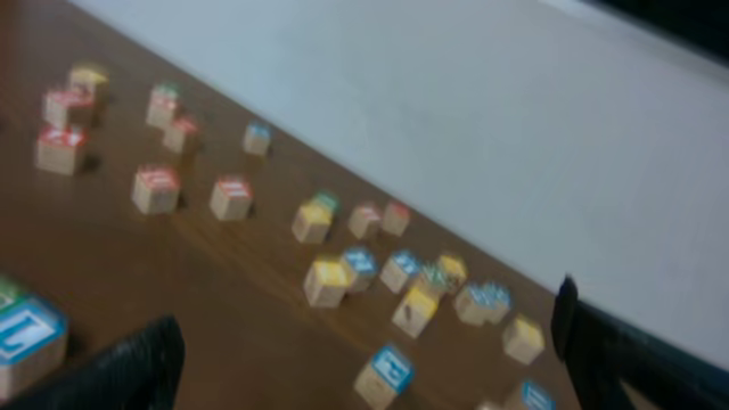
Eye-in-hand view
### One person says the block at pixel 522,337 is left of the yellow-faced cube at pixel 327,283 in the camera view; another says right. Which word did the mistaken person use: right or left?
left

### For the quickest grab of the block at pixel 522,337, should the gripper parked at the right or left edge of the picture be used?
right

